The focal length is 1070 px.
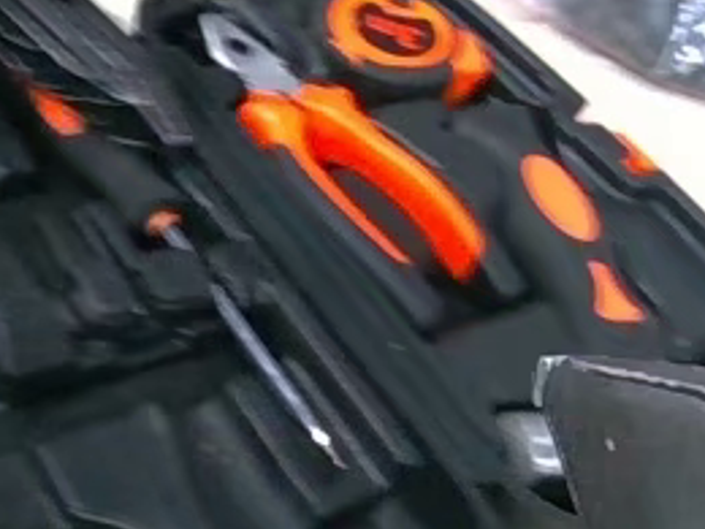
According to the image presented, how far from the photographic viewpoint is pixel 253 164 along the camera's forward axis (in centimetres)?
33.1

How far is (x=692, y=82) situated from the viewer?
1.593ft

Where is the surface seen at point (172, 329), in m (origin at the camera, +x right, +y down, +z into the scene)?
(-0.047, 0.017, 0.280)

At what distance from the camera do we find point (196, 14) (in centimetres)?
38.4

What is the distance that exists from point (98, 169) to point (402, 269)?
91 millimetres

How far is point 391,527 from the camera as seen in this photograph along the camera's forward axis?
25.8 centimetres

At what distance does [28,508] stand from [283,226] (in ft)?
0.390

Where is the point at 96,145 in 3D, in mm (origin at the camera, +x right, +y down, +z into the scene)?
(-75, -35, 311)

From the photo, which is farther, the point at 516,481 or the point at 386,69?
the point at 386,69

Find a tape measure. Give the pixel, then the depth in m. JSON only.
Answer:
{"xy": [391, 25], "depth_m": 0.406}

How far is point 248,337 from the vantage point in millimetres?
284

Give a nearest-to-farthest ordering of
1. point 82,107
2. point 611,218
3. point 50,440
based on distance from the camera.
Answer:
point 50,440
point 82,107
point 611,218

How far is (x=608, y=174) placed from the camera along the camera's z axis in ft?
1.238

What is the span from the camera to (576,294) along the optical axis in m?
0.333

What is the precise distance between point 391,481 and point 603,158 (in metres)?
0.159

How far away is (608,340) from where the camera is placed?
1.061 ft

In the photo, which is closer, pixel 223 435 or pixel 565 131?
pixel 223 435

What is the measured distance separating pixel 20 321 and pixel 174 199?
0.063 m
